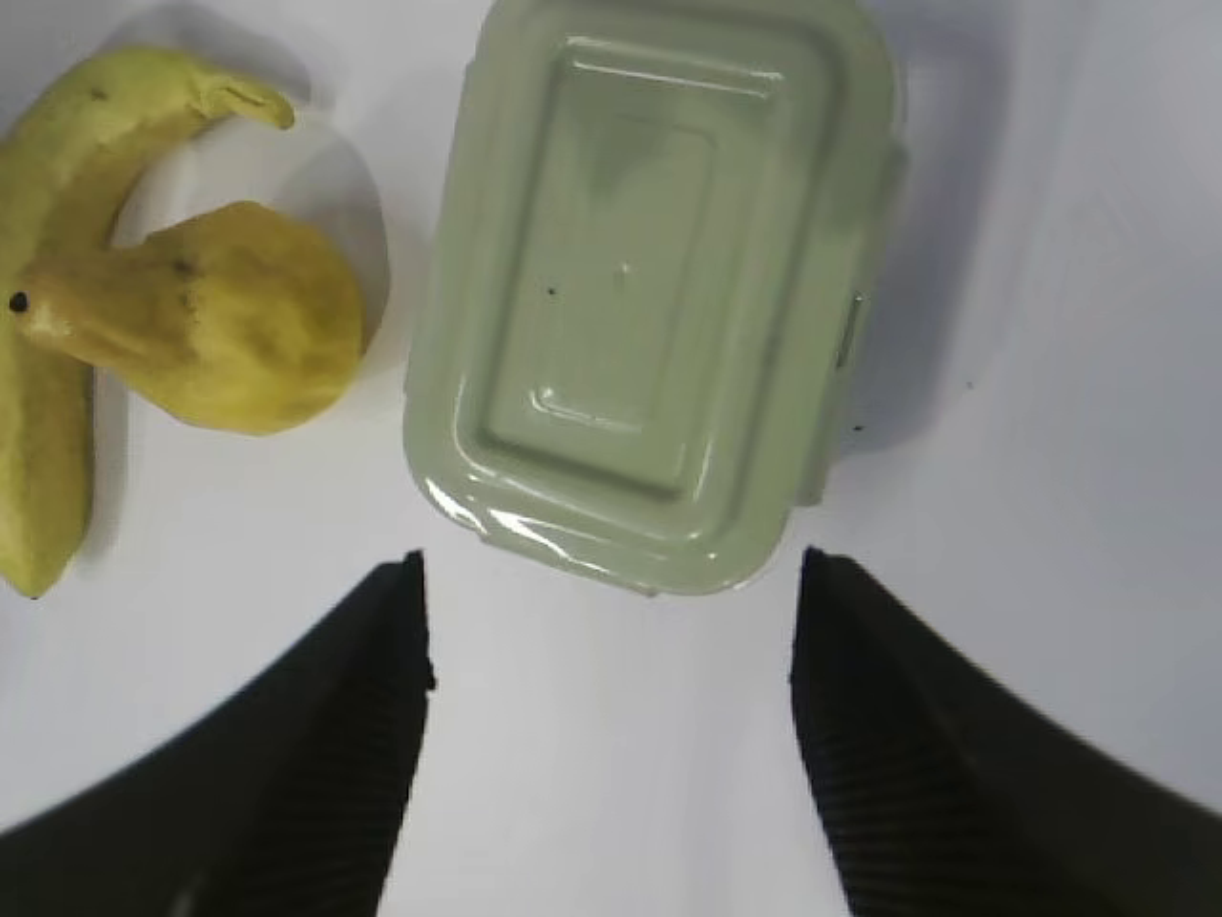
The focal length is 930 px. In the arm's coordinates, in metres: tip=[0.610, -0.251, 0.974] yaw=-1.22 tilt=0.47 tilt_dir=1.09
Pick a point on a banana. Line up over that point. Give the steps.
Banana: at (125, 106)
Going straight down, the gripper lands at: (735, 500)
Error right in the picture ~ -0.194 m
Error up in the picture ~ 0.108 m
Picture right, in the arm's axes = (cos(yaw), sin(yaw)) = (cos(-1.22), sin(-1.22)) = (0.344, -0.939)
Picture up, in the arm's axes = (-sin(yaw), cos(yaw)) = (0.939, 0.344)
Move = error right * picture right + error up * picture up = -0.194 * (0.344, -0.939) + 0.108 * (0.939, 0.344) = (0.035, 0.219) m
Target = tip + move = (0.610, -0.251) + (0.035, 0.219) = (0.645, -0.032) m
Distance to move = sqrt(0.035**2 + 0.219**2) = 0.222 m
Already lined up (within 0.02 m)? 0.222 >= 0.02, so no
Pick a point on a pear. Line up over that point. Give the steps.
Pear: at (226, 319)
Going straight down, the gripper lands at: (735, 500)
Error right in the picture ~ -0.136 m
Error up in the picture ~ 0.041 m
Picture right, in the arm's axes = (cos(yaw), sin(yaw)) = (cos(-1.22), sin(-1.22)) = (0.344, -0.939)
Picture up, in the arm's axes = (-sin(yaw), cos(yaw)) = (0.939, 0.344)
Move = error right * picture right + error up * picture up = -0.136 * (0.344, -0.939) + 0.041 * (0.939, 0.344) = (-0.008, 0.142) m
Target = tip + move = (0.610, -0.251) + (-0.008, 0.142) = (0.602, -0.109) m
Distance to move = sqrt((-0.008)**2 + 0.142**2) = 0.142 m
Already lined up (within 0.02 m)? 0.142 >= 0.02, so no
